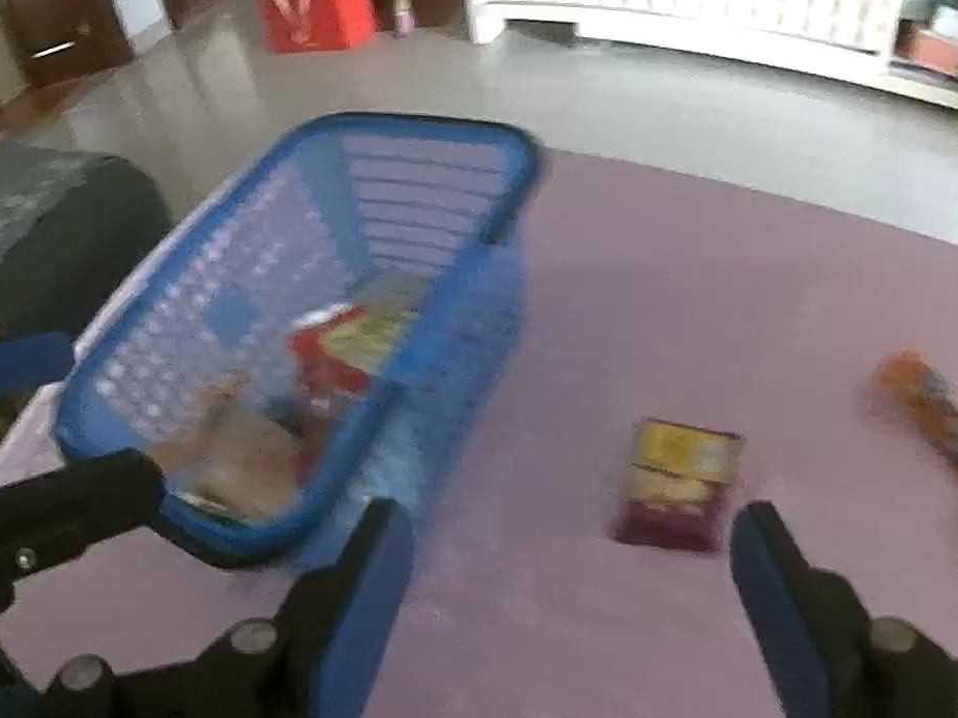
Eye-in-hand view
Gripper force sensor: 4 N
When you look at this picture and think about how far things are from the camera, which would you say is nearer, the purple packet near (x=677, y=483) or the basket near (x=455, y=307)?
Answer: Going with the basket.
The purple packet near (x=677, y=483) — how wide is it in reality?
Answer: It's about 5.5 cm across.
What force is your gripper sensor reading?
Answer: 4 N
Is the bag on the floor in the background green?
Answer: No, the bag on the floor in the background is red.
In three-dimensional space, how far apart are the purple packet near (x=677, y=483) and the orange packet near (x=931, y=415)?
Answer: Approximately 15.5 cm.
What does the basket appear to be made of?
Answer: Plastic
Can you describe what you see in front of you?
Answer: A blue basket holding several items sits on a pinkish-purple surface, with a small yellow and dark maroon packet lying to its right and a blurry orange object at the right edge. My gripper fingers are visible along the bottom. Beyond the surface there is a shiny pale floor with a white piece of furniture and a red bag.
